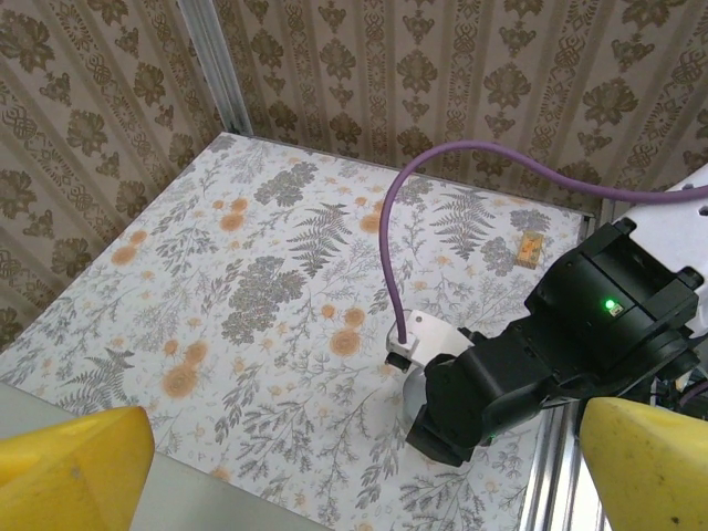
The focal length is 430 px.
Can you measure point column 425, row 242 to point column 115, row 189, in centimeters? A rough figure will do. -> 52 centimeters
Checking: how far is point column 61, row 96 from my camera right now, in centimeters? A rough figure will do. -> 60 centimeters
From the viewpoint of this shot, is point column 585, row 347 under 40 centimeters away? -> yes
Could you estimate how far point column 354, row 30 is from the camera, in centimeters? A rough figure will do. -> 67 centimeters
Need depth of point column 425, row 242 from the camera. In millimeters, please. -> 672 millimeters
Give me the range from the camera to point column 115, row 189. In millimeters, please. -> 721 millimeters
